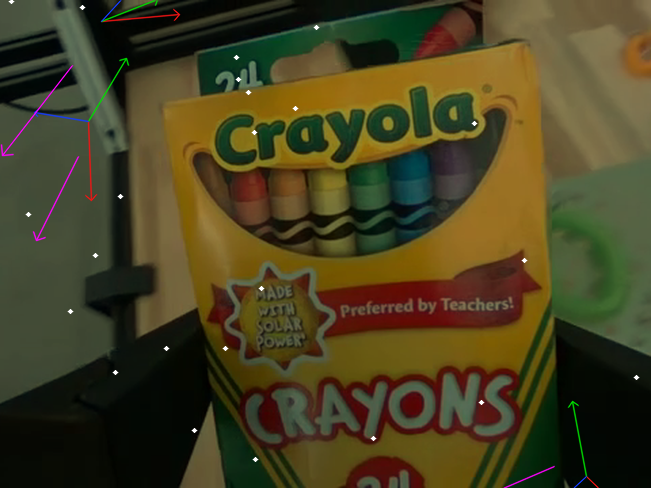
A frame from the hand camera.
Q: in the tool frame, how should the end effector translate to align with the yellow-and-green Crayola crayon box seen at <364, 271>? Shift it 0.3 centimetres to the left and 2.3 centimetres up.
